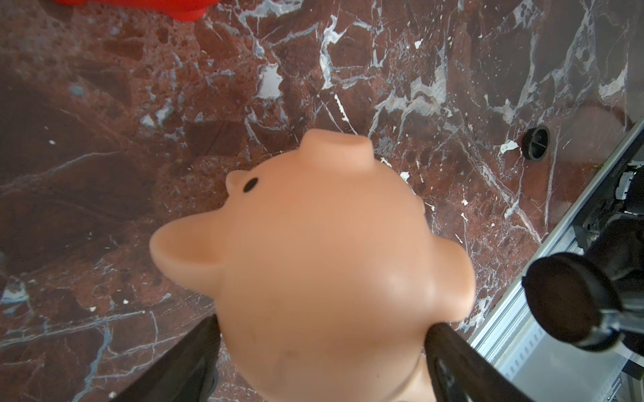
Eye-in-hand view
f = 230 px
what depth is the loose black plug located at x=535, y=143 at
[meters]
Approximately 0.238 m.
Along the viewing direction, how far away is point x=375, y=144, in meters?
Approximately 0.176 m.
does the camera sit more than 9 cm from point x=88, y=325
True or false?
True.
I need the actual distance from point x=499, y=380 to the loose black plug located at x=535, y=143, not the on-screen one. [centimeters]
Approximately 27.2 cm.
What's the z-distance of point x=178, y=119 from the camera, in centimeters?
Approximately 12.8 cm.
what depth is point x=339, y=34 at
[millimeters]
Approximately 151 mm.
